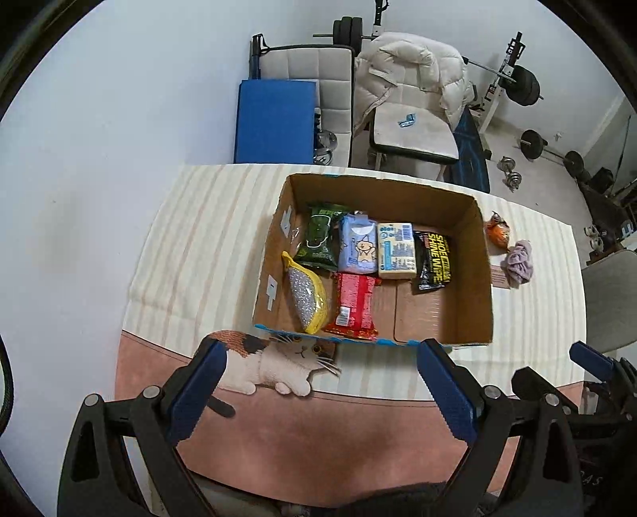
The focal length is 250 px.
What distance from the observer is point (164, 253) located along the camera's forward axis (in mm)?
469

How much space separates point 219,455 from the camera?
325 mm

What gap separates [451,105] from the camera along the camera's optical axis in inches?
35.31

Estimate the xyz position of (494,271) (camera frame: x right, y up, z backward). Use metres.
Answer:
(0.368, -0.005, -0.425)

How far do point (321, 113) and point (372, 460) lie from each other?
116.1cm

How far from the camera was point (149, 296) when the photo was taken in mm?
436

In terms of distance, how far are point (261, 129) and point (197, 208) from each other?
472mm

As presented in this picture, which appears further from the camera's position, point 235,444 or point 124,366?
point 124,366

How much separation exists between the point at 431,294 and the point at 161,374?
551 millimetres

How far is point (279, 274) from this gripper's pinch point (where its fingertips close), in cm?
28.2

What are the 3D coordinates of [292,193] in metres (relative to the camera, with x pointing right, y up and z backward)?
(-0.052, 0.138, -0.424)

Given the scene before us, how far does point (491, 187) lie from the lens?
1.34m

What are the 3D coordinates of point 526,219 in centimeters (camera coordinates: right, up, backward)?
(54.3, 13.2, -46.2)

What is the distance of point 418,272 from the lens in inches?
15.95

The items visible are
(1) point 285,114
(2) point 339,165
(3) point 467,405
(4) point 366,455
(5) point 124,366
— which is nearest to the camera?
(3) point 467,405

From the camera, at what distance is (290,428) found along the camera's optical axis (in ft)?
1.14

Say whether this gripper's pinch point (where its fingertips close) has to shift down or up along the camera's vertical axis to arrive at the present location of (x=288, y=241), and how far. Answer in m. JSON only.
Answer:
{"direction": "up", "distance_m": 0.085}

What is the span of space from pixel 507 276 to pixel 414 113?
1.02 metres

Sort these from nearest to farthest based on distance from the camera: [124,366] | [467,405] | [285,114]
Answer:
[467,405] → [124,366] → [285,114]

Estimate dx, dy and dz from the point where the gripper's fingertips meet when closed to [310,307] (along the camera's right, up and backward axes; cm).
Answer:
(-1.7, -2.4, -24.4)

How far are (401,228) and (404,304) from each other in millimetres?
133

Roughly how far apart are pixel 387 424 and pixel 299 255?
0.34 metres

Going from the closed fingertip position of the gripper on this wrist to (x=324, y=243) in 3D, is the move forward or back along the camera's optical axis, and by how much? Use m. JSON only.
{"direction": "forward", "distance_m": 0.272}

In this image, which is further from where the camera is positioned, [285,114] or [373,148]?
[373,148]

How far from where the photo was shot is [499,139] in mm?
1531

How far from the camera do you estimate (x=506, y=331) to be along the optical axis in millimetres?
380

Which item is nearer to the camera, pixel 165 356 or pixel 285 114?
pixel 165 356
